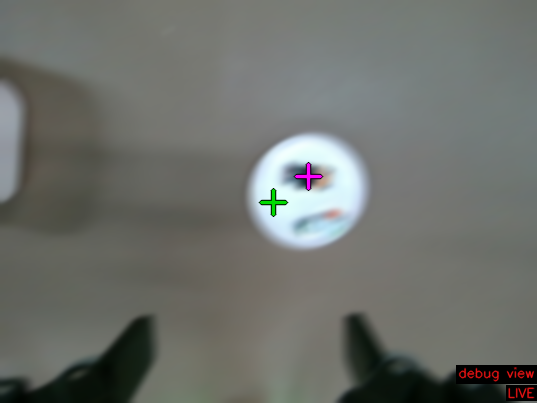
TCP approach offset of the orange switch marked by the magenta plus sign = 34.7 cm.
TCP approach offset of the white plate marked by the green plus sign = 37.7 cm.
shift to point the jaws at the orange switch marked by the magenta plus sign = Right 7.2 cm, then up 6.0 cm.
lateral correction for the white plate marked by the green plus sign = Right.
